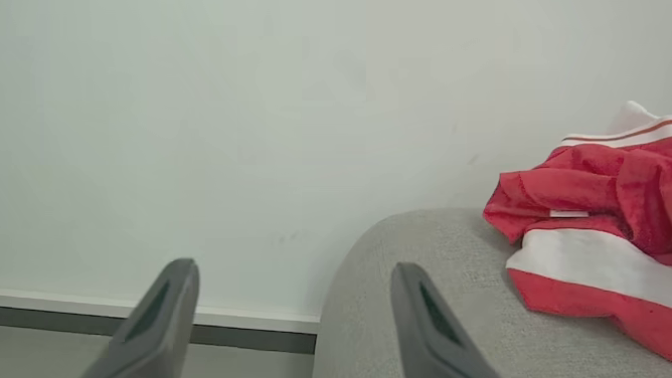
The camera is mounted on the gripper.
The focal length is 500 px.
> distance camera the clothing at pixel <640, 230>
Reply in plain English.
Looks like 12.4 inches.
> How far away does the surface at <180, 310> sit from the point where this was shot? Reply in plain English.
Somewhere near 3.5 inches.
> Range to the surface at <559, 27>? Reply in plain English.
Approximately 22.3 inches.
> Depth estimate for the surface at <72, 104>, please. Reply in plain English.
22.8 inches, roughly.
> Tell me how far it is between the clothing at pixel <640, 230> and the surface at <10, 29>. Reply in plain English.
Looks like 25.0 inches.
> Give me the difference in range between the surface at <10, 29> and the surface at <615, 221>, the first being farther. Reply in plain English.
8.1 inches, approximately.
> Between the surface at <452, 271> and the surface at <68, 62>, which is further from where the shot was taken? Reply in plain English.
It would be the surface at <68, 62>.
